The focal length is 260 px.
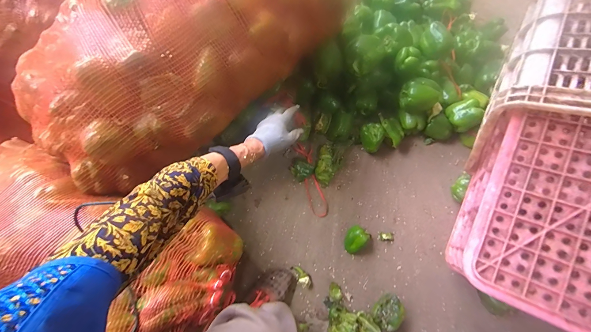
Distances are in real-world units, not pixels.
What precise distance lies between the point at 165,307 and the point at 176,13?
538 mm

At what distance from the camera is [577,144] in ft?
1.393

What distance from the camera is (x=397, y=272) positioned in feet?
2.474

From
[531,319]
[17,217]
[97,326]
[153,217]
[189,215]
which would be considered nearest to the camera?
[97,326]

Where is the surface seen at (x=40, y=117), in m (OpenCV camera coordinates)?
(-0.545, -0.103, 0.565)

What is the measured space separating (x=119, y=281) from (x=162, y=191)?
0.108 metres

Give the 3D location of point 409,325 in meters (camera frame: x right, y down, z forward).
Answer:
(0.311, 0.435, 0.723)

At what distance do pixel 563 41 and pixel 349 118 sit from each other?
1.584ft

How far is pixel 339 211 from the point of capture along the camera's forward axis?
79.8 cm

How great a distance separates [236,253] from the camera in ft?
2.007

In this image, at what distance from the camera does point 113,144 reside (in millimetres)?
527

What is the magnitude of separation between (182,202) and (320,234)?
20.26 inches

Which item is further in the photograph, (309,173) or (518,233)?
(309,173)

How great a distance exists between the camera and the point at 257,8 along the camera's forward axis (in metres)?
0.532

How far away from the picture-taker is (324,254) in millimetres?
766

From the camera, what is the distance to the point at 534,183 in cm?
44.2

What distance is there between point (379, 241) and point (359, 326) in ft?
0.753

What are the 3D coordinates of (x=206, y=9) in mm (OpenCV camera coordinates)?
(-166, -295, 496)

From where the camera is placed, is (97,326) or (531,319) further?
(531,319)

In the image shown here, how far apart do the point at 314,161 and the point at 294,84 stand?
0.241 m

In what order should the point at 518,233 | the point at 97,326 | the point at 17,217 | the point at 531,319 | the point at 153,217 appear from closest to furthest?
the point at 97,326 < the point at 153,217 < the point at 518,233 < the point at 17,217 < the point at 531,319

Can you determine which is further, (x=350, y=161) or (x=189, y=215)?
(x=350, y=161)

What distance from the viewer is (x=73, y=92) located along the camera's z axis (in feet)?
1.645
